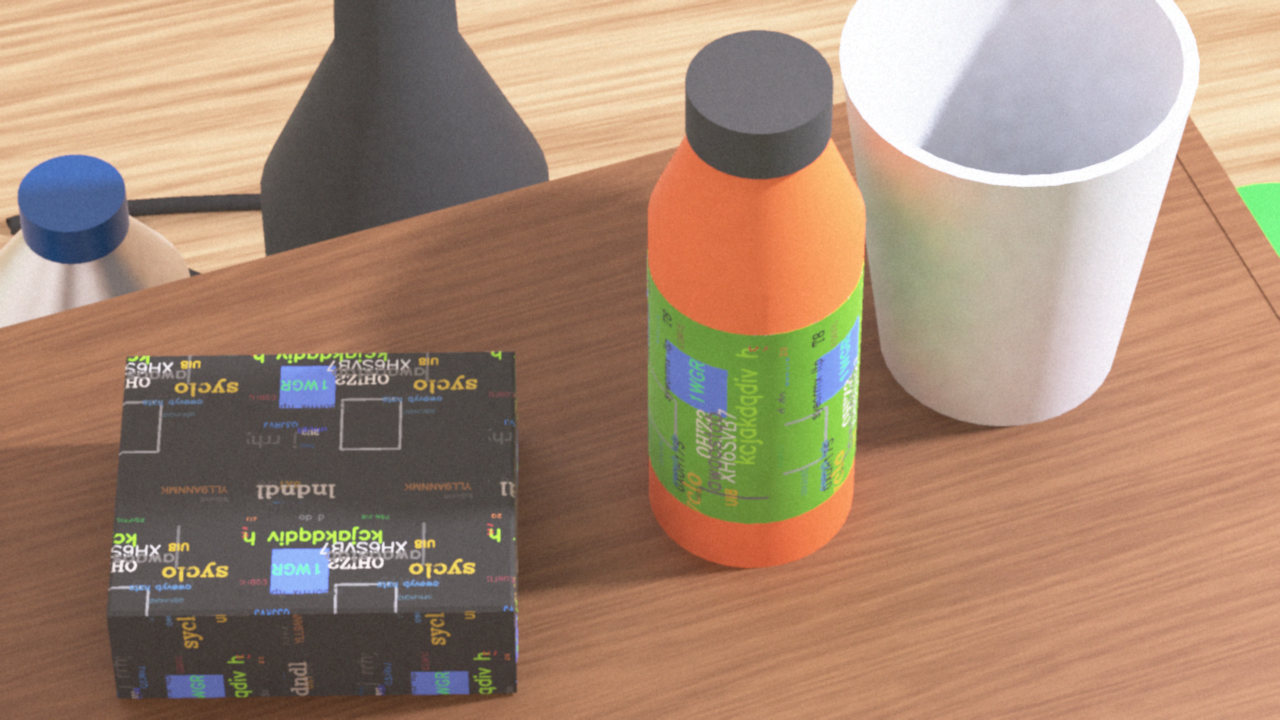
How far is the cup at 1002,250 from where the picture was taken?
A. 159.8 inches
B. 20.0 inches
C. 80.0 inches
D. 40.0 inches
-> D.
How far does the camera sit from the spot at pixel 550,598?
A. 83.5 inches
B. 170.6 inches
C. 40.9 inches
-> C.
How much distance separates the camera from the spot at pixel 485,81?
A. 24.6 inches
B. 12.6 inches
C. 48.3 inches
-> C.
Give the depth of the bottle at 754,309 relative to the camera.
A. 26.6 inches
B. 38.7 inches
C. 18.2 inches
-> B.
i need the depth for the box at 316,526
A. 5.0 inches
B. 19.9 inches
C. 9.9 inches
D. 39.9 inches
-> D.
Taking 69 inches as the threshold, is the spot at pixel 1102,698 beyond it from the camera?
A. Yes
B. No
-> B.
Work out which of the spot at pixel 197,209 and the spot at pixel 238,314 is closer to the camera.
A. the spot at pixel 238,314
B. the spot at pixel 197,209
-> A.
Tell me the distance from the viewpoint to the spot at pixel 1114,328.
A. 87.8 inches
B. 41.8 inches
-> B.
